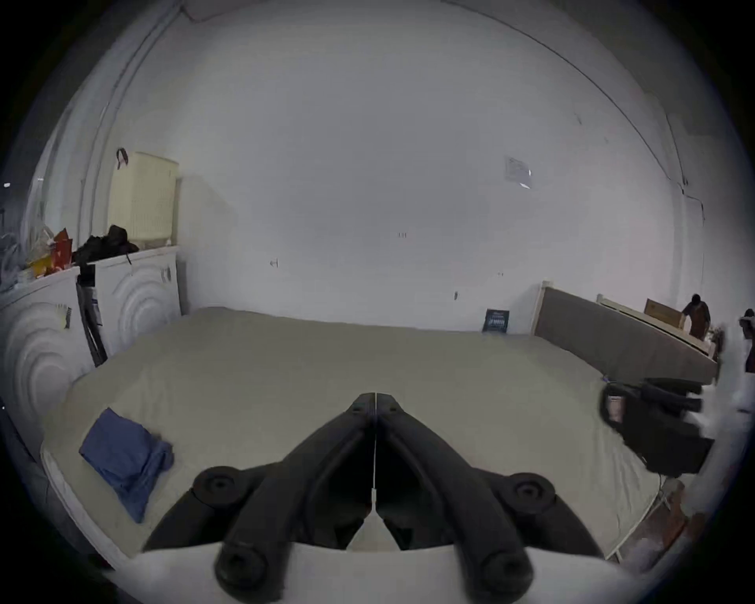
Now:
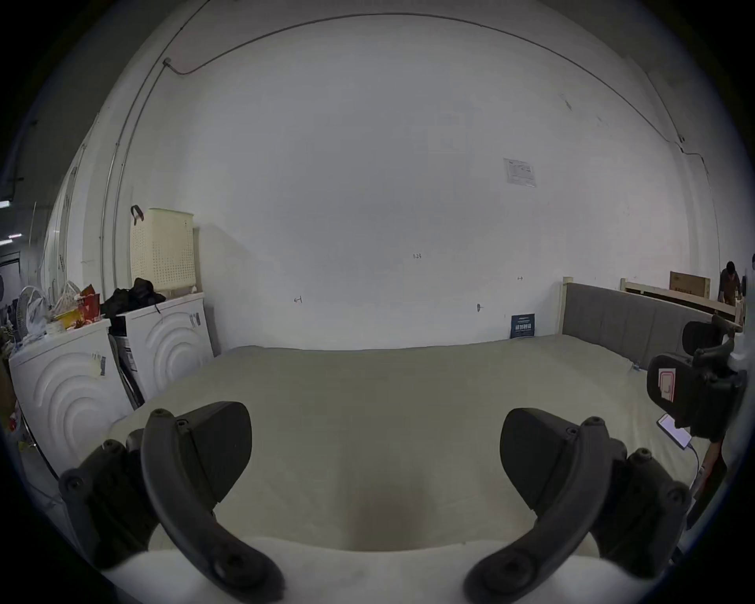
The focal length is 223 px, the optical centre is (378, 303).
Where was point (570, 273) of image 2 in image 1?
[550, 279]
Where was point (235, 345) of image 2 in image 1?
[205, 304]
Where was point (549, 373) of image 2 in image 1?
[519, 369]
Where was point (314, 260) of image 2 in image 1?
[297, 225]
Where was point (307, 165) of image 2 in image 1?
[306, 127]
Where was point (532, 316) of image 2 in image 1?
[507, 313]
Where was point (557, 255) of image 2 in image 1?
[540, 258]
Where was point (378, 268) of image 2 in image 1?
[360, 241]
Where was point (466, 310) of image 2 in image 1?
[443, 296]
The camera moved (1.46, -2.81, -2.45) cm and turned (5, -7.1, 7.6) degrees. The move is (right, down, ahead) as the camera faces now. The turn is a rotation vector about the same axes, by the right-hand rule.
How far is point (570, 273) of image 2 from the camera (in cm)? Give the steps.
Same point in image 1: (550, 279)
Lens distortion: too large to triangulate
Depth ≈ 107.9 cm
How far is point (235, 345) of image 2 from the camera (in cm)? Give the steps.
Same point in image 1: (205, 304)
Lens distortion: too large to triangulate
Depth ≈ 120.4 cm
